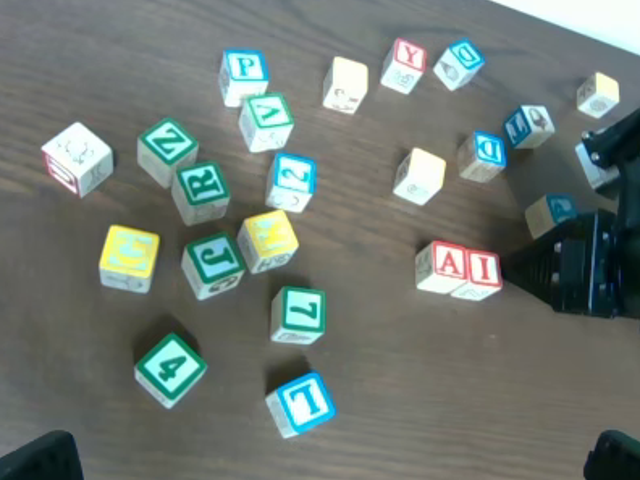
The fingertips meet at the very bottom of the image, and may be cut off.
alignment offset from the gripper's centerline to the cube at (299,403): 0.019 metres to the left, 0.139 metres down.
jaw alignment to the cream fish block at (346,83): 0.013 metres to the right, 0.026 metres up.
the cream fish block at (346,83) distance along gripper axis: 0.386 metres.
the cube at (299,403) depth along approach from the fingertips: 0.184 metres.
